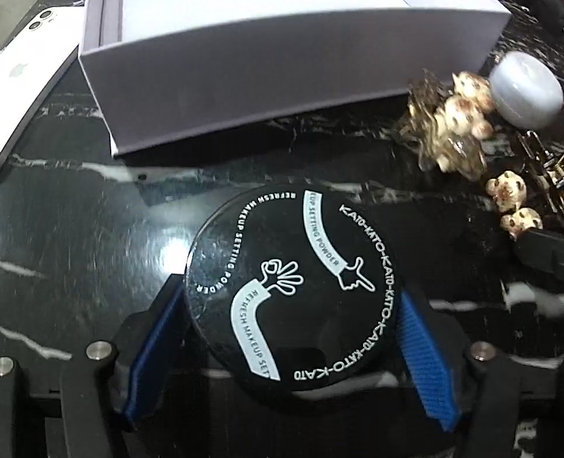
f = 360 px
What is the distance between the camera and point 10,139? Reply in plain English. The estimated depth of point 10,139 from the camera is 149 mm.
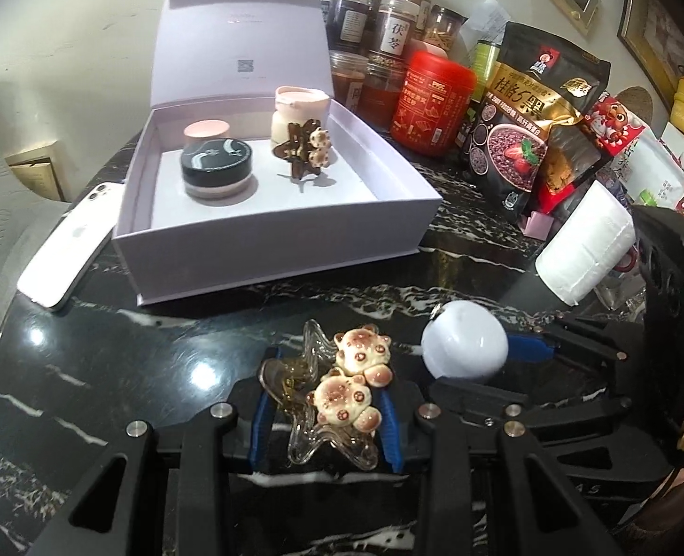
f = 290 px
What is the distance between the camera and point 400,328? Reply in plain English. The estimated depth of point 400,328 from the camera is 196 mm.
